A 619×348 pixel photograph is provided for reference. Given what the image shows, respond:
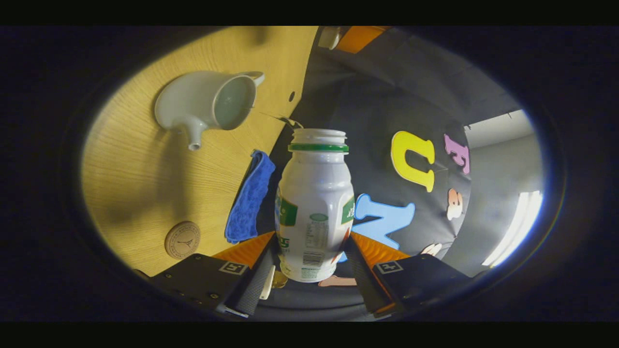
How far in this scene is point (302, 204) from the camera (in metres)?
0.099

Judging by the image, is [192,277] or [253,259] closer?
[192,277]

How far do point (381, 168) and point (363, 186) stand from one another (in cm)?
11.4

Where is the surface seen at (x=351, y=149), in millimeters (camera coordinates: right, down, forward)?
(184, -181, 597)

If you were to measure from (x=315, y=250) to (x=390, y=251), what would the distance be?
2.21 inches

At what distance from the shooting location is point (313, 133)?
9.5cm

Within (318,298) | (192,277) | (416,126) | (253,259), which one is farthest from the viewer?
(416,126)

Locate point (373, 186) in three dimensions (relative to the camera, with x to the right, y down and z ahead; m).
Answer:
(0.252, -0.010, 0.552)

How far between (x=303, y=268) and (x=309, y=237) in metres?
0.043

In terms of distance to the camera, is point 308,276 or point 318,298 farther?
point 318,298

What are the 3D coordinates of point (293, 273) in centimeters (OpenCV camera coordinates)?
(-1.1, 8.9, 12.8)

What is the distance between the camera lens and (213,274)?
0.202 feet

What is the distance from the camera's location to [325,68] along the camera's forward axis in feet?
2.194

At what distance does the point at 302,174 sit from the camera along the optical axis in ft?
0.325

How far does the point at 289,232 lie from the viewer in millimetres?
109

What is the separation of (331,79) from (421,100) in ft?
1.915

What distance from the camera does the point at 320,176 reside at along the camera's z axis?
97 millimetres

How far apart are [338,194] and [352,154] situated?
54.0 cm

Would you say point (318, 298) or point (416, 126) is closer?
point (318, 298)

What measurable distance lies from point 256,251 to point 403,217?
60.6 cm

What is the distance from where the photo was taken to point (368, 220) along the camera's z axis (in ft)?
1.786

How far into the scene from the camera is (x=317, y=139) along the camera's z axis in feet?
0.312

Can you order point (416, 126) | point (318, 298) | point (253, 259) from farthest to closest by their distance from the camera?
1. point (416, 126)
2. point (318, 298)
3. point (253, 259)
